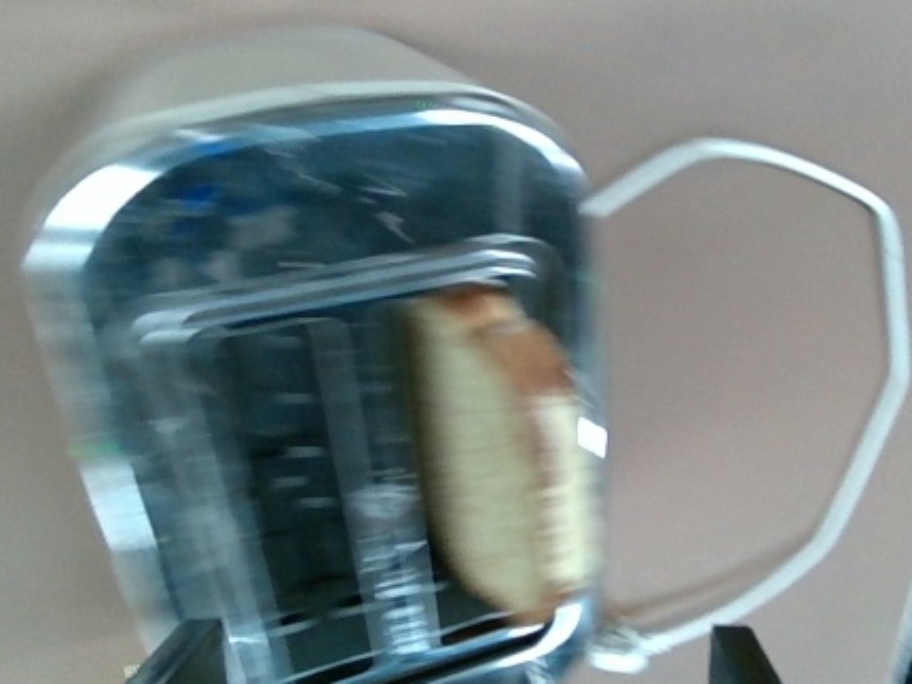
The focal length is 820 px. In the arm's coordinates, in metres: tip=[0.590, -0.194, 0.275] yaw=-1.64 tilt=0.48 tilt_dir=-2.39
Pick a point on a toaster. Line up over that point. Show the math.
Toaster: at (269, 469)
Spot straight below the gripper: (373, 410)
Offset right in the picture ~ -0.032 m
Offset up in the picture ~ -0.014 m
Picture right, in the arm's axes = (cos(yaw), sin(yaw)) = (cos(-1.64), sin(-1.64)) = (-0.069, -0.998)
Picture up, in the arm's axes = (-sin(yaw), cos(yaw)) = (0.998, -0.069)
Move = offset right * picture right + offset up * picture up = -0.032 * (-0.069, -0.998) + (-0.014) * (0.998, -0.069) = (-0.012, 0.033) m
Goal = tip + move = (0.590, -0.194) + (-0.012, 0.033) = (0.578, -0.161) m
Length of the move = sqrt((-0.012)**2 + 0.033**2) = 0.035 m
Lined up before moving (within 0.02 m)? 0.035 >= 0.02, so no
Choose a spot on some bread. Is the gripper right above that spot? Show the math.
Bread: at (502, 458)
Spot straight below the gripper: (373, 410)
Offset right in the picture ~ 0.030 m
Offset up in the picture ~ -0.005 m
Picture right, in the arm's axes = (cos(yaw), sin(yaw)) = (cos(-1.64), sin(-1.64)) = (-0.069, -0.998)
Picture up, in the arm's axes = (-sin(yaw), cos(yaw)) = (0.998, -0.069)
Move = offset right * picture right + offset up * picture up = 0.030 * (-0.069, -0.998) + (-0.005) * (0.998, -0.069) = (-0.007, -0.030) m
Goal = tip + move = (0.590, -0.194) + (-0.007, -0.030) = (0.583, -0.224) m
Length of the move = sqrt((-0.007)**2 + (-0.030)**2) = 0.031 m
Lined up (within 0.02 m)? 0.031 >= 0.02, so no
